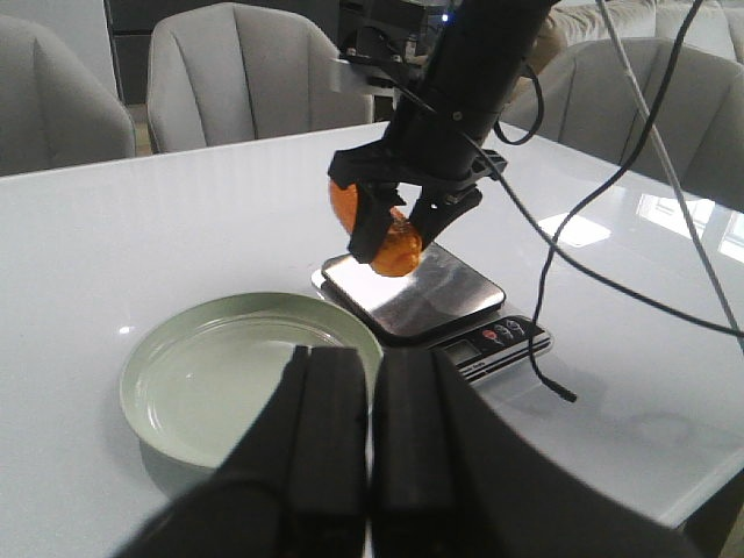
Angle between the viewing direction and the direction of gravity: 58 deg
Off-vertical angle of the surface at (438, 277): 89 deg
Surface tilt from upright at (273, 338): 85 deg
